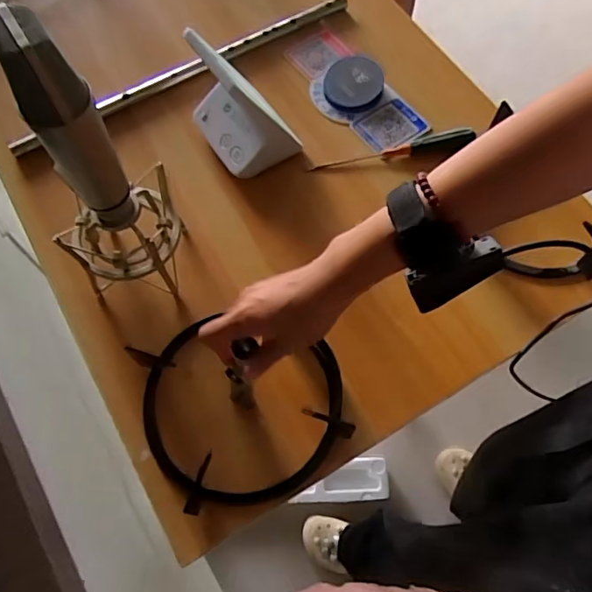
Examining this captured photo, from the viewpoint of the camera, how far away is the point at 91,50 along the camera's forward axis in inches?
30.59

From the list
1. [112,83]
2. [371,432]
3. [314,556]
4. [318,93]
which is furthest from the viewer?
[314,556]

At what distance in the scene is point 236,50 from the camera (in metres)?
0.72

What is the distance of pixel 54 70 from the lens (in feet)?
1.11

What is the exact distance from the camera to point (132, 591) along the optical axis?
0.81 meters

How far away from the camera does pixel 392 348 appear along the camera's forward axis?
544 mm

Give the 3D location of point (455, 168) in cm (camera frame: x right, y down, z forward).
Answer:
(9.9, -7.9, 32.6)

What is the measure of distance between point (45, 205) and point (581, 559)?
0.65 meters

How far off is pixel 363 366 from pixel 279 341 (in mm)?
158

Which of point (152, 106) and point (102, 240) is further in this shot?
point (152, 106)

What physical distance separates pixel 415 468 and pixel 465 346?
0.83m

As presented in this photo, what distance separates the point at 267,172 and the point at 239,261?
117mm

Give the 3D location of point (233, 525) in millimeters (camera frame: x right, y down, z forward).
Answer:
(-58, 213, 482)

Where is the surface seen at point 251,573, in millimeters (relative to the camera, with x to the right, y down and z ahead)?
(-86, 537, 1008)

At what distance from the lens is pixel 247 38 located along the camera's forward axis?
2.365ft

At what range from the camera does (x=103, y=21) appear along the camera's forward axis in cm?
76.7

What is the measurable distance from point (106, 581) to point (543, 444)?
26.54 inches

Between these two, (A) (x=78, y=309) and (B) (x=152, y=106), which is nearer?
(A) (x=78, y=309)

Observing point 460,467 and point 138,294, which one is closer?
point 138,294

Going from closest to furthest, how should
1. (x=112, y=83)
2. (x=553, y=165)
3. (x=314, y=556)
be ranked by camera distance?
(x=553, y=165) < (x=112, y=83) < (x=314, y=556)

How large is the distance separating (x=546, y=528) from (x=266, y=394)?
28.8 cm

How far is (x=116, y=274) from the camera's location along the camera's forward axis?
0.53m

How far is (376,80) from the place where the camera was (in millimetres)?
694
